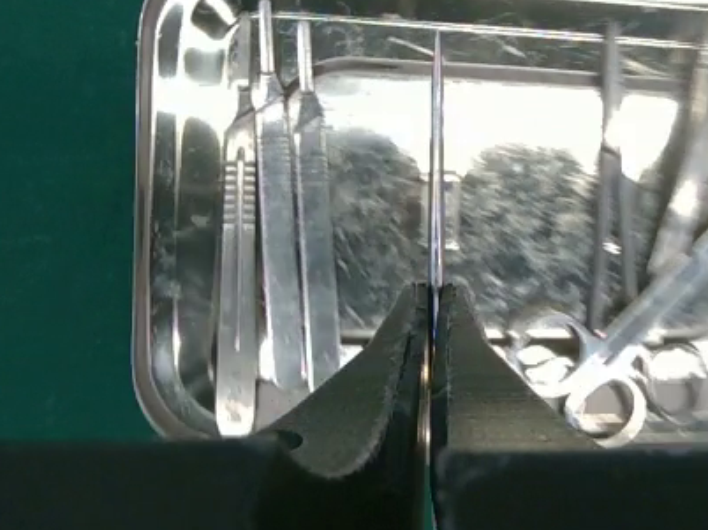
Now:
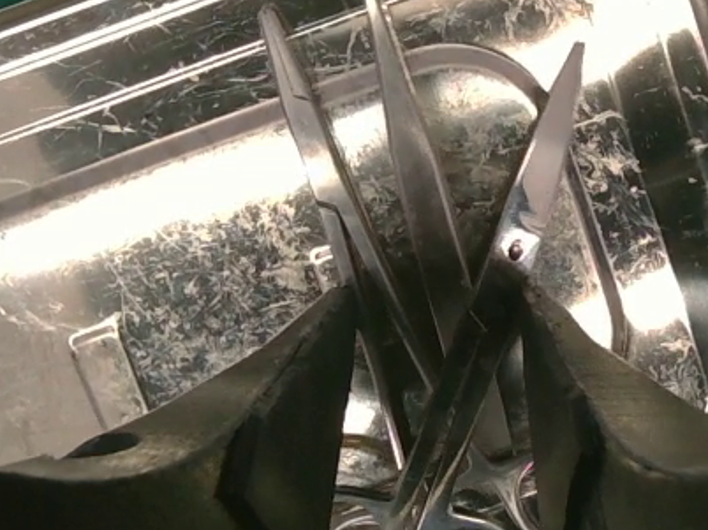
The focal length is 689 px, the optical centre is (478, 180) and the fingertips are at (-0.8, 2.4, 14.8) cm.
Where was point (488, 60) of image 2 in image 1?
out of view
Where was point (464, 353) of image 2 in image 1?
[671, 269]
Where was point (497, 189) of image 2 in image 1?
out of view
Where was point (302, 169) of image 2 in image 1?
[601, 124]
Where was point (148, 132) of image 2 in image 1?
[532, 61]
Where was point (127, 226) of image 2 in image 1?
[497, 113]
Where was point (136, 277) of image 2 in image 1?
[488, 147]
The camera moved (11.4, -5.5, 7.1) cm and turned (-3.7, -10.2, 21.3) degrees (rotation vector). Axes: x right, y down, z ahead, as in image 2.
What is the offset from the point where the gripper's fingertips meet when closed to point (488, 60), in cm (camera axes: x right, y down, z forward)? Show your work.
Same point in image 1: out of view, so can't triangulate
Depth ~ 15.2 cm
Right of the camera = (x - centre x) * depth / focal length = (488 - 478) * 15.2 / 689 = 0.2 cm
Down from the camera = (y - centre y) * depth / focal length = (60 - 180) * 15.2 / 689 = -2.6 cm
Offset = (right, down, depth) - fingertips = (0.2, -2.6, 15.2) - (-0.8, 2.4, 14.8) = (1.0, -5.0, 0.4) cm
If I closed now, would that point be between the fingertips? no
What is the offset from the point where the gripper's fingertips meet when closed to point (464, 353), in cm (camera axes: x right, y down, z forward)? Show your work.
Same point in image 1: (671, 269)
Lens distortion: small
Corrected for the turn = (671, 269) rotated by (3.7, 10.2, -21.3) degrees = (821, 125)
Disparity in x = 821 - 464 = 357 px
Pixels from centre = 821 - 478 = 343 px
Depth = (focal length * move right - pixels from centre * move ahead) / disparity = (689 * 11.4 - 343 * 7.1) / 357 = (7854.6 - 2435.3) / 357 = 5419.3 / 357 = 15.2 cm
Right of the camera = (x - centre x) * depth / focal length = (464 - 478) * 15.2 / 689 = -0.3 cm
Down from the camera = (y - centre y) * depth / focal length = (353 - 180) * 15.2 / 689 = 3.8 cm
Offset = (right, down, depth) - fingertips = (-0.3, 3.8, 15.2) - (-0.8, 2.4, 14.8) = (0.5, 1.4, 0.4) cm
If I closed now, would that point be between the fingertips? maybe
